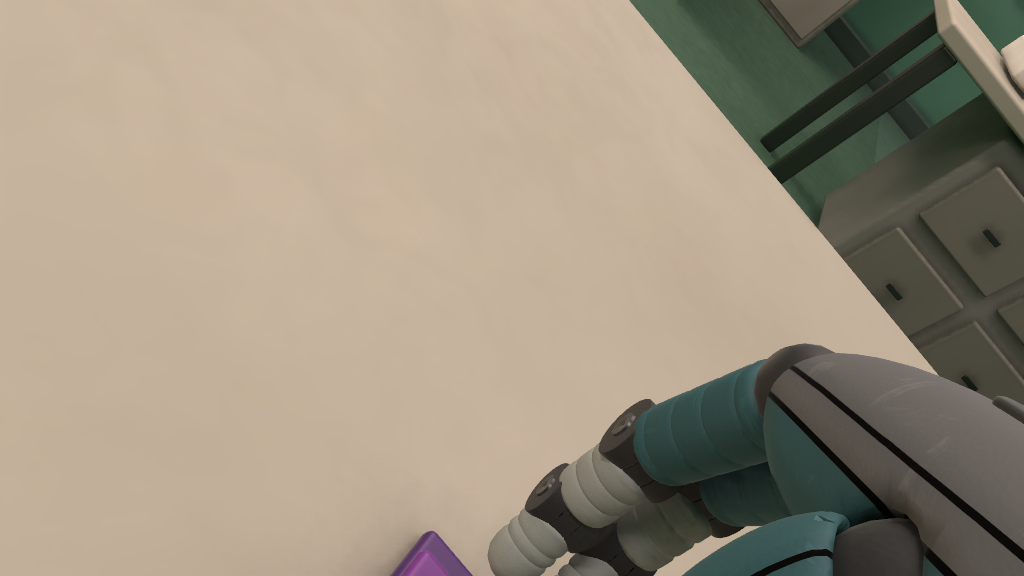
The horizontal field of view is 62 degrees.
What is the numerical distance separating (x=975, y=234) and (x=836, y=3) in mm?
2193

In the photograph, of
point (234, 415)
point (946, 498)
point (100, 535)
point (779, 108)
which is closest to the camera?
point (946, 498)

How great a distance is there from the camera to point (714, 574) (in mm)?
78

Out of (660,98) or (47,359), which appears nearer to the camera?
(47,359)

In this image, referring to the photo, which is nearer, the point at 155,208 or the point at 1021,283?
the point at 155,208

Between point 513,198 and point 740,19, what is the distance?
12.782ft

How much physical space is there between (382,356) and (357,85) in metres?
0.100

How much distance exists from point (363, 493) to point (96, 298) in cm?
7.0

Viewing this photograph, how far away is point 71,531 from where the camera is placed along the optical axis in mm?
146

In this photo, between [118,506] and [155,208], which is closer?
[118,506]

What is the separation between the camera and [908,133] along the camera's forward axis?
5.174 m

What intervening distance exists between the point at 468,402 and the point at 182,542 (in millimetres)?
88

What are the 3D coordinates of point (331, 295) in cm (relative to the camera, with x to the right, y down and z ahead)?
(-4.6, 0.2, 21.6)

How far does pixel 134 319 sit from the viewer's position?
175 millimetres

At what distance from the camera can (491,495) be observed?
0.217m

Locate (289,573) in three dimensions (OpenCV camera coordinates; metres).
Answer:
(-0.045, 0.057, 0.169)

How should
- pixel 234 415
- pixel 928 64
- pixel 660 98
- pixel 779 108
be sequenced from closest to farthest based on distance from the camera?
pixel 234 415 → pixel 660 98 → pixel 928 64 → pixel 779 108

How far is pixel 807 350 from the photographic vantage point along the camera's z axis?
0.118 meters

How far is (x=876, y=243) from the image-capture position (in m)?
2.505

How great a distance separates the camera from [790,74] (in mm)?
3953

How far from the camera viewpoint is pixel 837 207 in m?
2.870

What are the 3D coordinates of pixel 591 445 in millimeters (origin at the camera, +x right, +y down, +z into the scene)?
(24, 48, 255)

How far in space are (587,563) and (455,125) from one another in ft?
0.583
